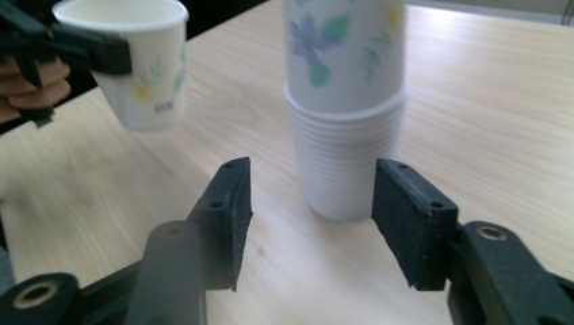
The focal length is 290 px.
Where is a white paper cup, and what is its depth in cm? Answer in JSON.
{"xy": [343, 140], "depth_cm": 16.2}
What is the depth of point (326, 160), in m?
0.179
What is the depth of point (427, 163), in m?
0.251
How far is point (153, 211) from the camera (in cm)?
26.3
